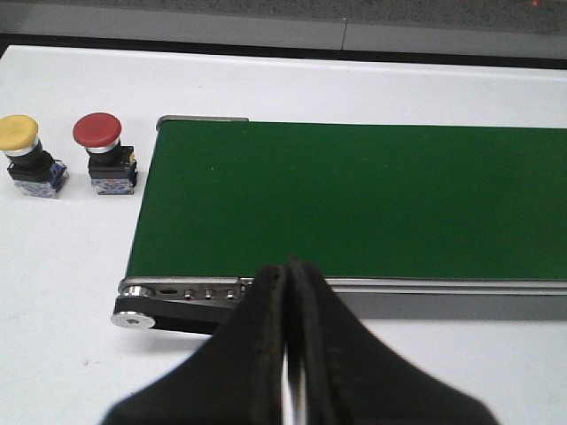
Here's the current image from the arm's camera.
[request] If you guide a person sharing the camera's view toward the red-capped button at column 97, row 128 by clock directions, with 12 straight ahead, is it closer to 3 o'clock or 9 o'clock?
[reply] 9 o'clock
[request] Which way, left or right, should the robot turn its wrist to bring the red-capped button at column 97, row 128 to the middle of the picture?
[reply] left
[request] Placing a thin print of this photo face down on a lightbox and looking down through the paper, which side would the yellow mushroom-head push button at column 38, row 174 appear on: left or right?
[reply] right
